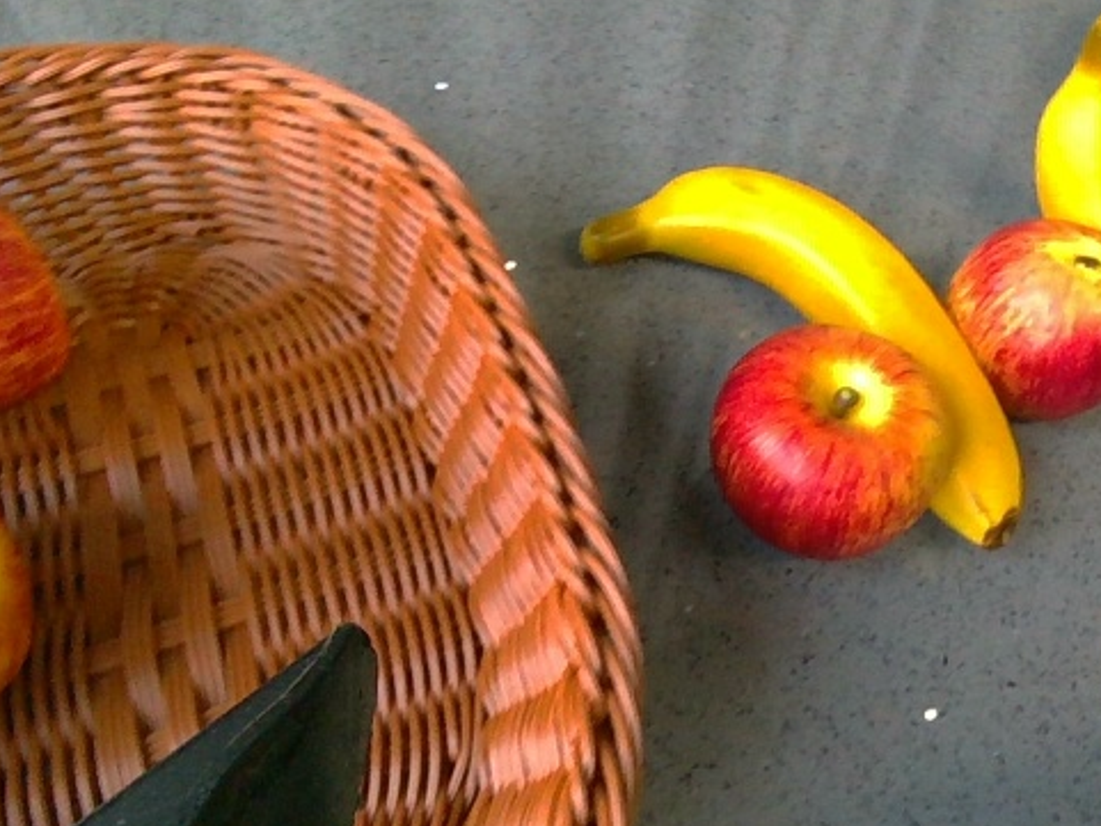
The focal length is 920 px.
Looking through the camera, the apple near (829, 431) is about 10 in away.
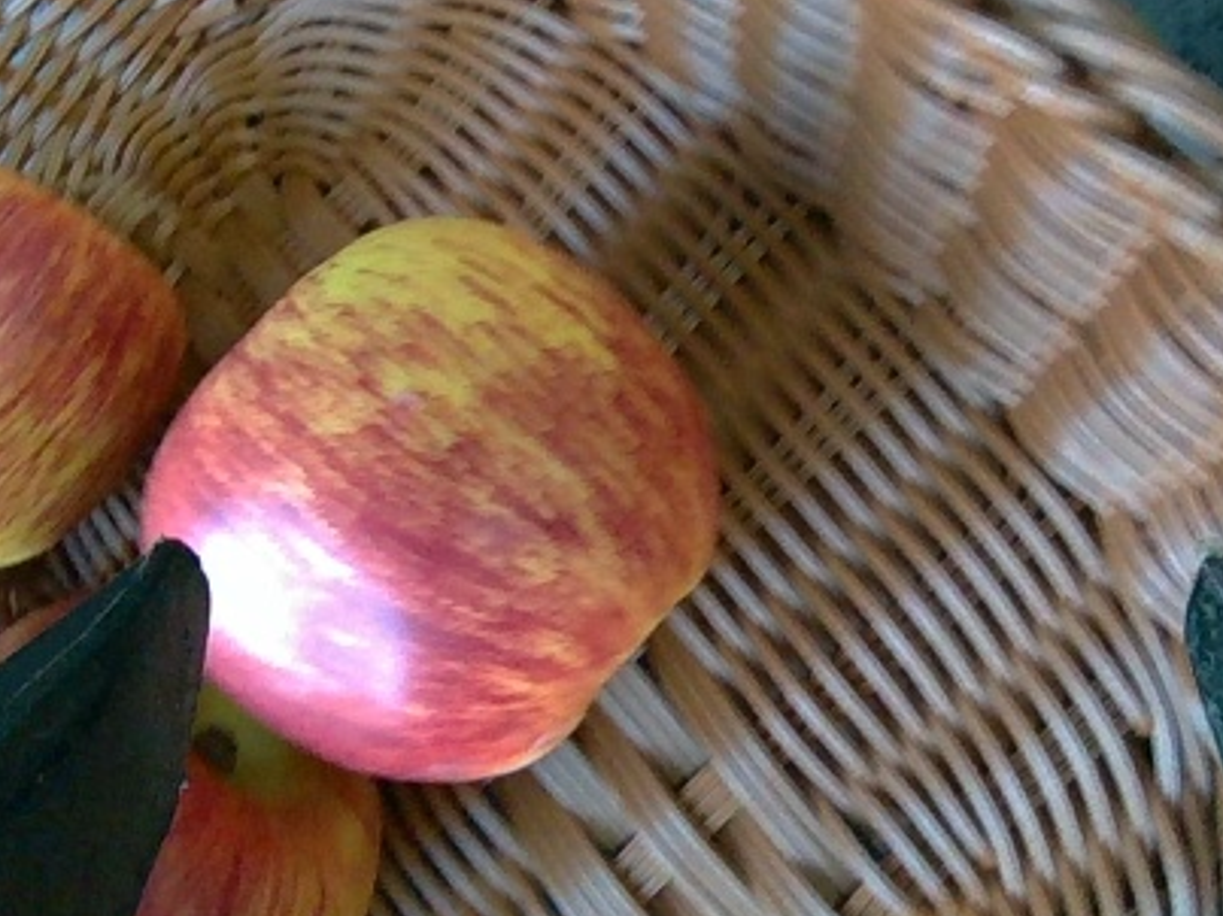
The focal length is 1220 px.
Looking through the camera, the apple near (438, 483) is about 6 in away.
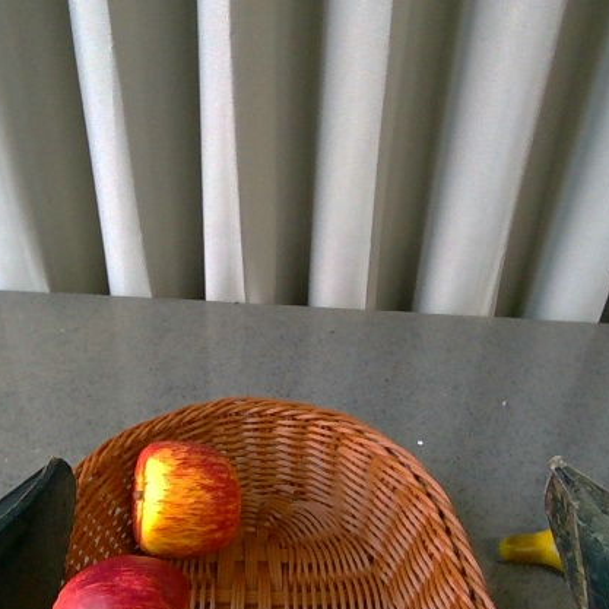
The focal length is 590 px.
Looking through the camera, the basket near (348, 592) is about 13 in away.
